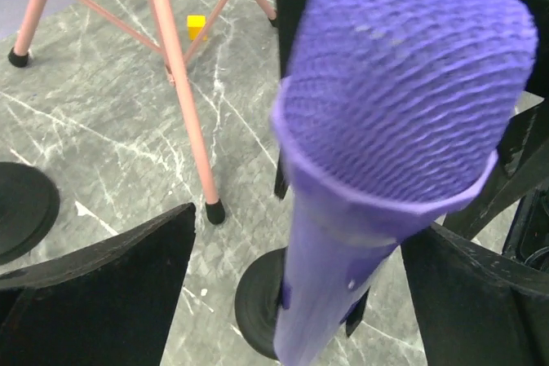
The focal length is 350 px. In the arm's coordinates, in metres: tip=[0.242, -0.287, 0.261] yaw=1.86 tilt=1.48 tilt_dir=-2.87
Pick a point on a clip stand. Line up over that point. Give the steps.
Clip stand: at (13, 198)
Where the gripper would land: (270, 321)
Offset right in the picture ≈ -0.272 m
Offset up in the picture ≈ 0.105 m
Picture right, in the arm's axes = (cos(yaw), sin(yaw)) = (cos(1.86), sin(1.86)) = (-0.285, 0.958)
Picture up, in the arm's axes = (-sin(yaw), cos(yaw)) = (-0.958, -0.285)
Move = offset right × picture right + offset up × picture up = -0.272 × (-0.285, 0.958) + 0.105 × (-0.958, -0.285) = (-0.023, -0.291) m
Goal = tip + move = (0.242, -0.287) + (-0.023, -0.291) = (0.219, -0.578) m
Distance to move = √((-0.023)² + (-0.291)²) = 0.292 m
Already lined up (within 0.02 m)? 0.292 ≥ 0.02, so no
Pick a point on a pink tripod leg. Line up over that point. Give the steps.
Pink tripod leg: at (196, 137)
Where the gripper would land: (270, 321)
Offset right in the picture ≈ -0.087 m
Offset up in the picture ≈ 0.149 m
Picture right, in the arm's axes = (cos(yaw), sin(yaw)) = (cos(1.86), sin(1.86)) = (-0.285, 0.958)
Picture up, in the arm's axes = (-sin(yaw), cos(yaw)) = (-0.958, -0.285)
Move = offset right × picture right + offset up × picture up = -0.087 × (-0.285, 0.958) + 0.149 × (-0.958, -0.285) = (-0.118, -0.126) m
Goal = tip + move = (0.242, -0.287) + (-0.118, -0.126) = (0.124, -0.413) m
Distance to move = √((-0.118)² + (-0.126)²) = 0.173 m
Already lined up (within 0.02 m)? 0.173 ≥ 0.02, so no
